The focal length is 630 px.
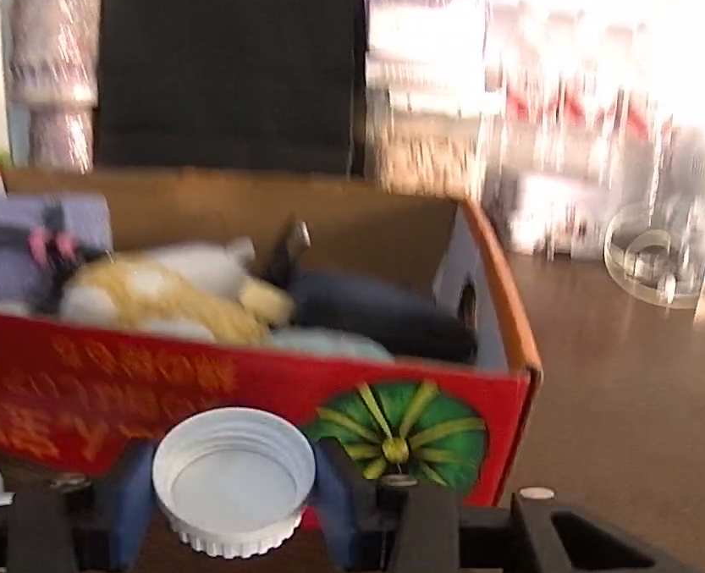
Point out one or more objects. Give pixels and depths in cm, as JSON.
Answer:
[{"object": "red cardboard box", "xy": [97, 371], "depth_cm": 18.3}, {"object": "large white cap", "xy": [233, 478], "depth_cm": 13.3}]

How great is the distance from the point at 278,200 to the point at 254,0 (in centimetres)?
24.7

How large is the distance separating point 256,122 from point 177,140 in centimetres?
8.1

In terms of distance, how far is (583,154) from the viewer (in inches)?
23.21

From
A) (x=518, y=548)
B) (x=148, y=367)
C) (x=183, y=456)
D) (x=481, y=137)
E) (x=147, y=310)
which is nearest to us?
(x=518, y=548)

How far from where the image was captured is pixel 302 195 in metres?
0.388

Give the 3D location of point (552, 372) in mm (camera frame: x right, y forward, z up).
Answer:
(110, 331, -46)

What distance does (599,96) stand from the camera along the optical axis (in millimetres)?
567

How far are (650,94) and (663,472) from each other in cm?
44.3

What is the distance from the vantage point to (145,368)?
0.592ft

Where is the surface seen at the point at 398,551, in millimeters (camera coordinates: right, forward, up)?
(7, 76, -34)

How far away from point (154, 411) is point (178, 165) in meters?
0.439

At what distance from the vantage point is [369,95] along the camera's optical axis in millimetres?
541

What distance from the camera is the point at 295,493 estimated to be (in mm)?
129

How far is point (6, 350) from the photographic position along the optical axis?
0.183m

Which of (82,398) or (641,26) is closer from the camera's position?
(82,398)

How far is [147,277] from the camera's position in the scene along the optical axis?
25.0cm

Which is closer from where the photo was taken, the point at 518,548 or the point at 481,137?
the point at 518,548
